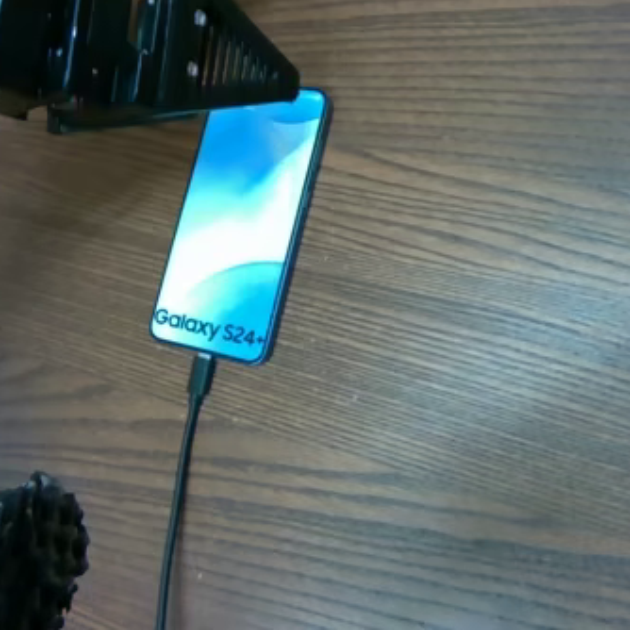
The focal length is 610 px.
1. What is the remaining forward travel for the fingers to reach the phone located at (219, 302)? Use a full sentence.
The along-axis distance from the fingertips to the phone works out to 0.231 m.
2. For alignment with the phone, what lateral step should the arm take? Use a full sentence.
The lateral move that lines the hand up with the phone is 0.095 m left.
